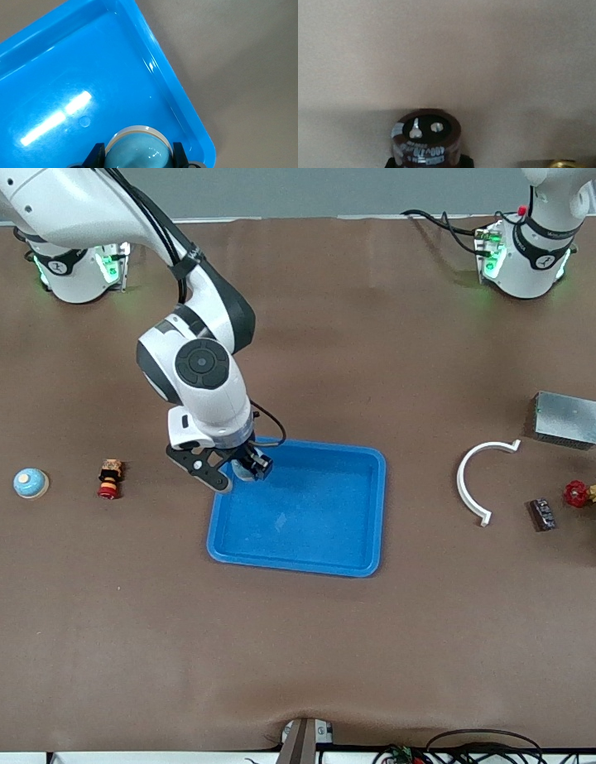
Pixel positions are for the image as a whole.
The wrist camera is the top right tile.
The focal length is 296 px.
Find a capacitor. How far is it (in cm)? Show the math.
Pixel: (425, 163)
Endpoints: (396, 166), (459, 166)
Apparent span = 459 - 396 = 63 px
True span ~ 2.8 cm
Distance from the camera = focal length * true span / apparent span = 296 * 2.8 / 63 = 13.2 cm
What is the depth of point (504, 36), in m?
0.125
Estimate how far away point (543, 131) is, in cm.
14.7
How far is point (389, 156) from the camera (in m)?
0.157
